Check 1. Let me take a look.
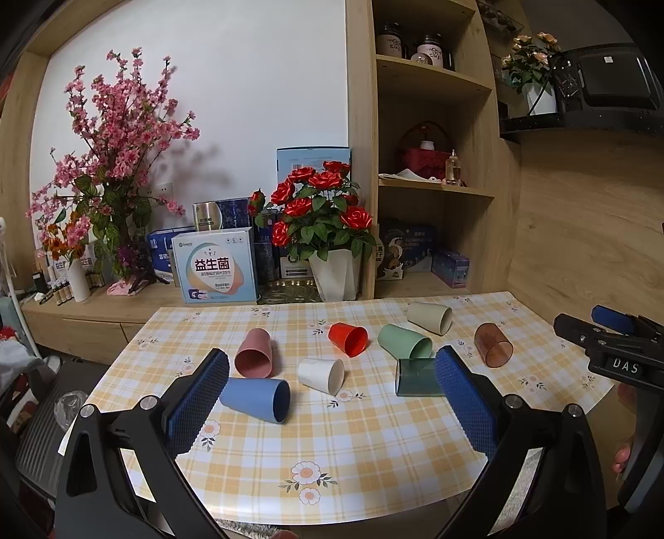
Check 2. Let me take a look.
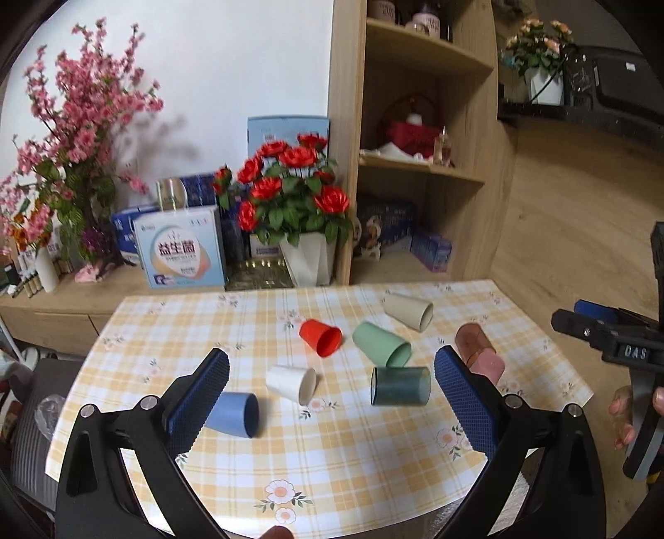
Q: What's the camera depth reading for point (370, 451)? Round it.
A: ~30 cm
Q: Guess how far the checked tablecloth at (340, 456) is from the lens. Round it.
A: ~30 cm
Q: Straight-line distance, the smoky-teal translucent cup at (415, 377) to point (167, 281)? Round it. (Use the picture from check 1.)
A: ~101 cm
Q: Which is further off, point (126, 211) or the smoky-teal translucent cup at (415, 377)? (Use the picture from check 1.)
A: Point (126, 211)
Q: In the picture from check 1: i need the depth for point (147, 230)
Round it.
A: ~93 cm
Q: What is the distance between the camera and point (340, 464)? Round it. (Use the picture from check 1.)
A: ~28 cm
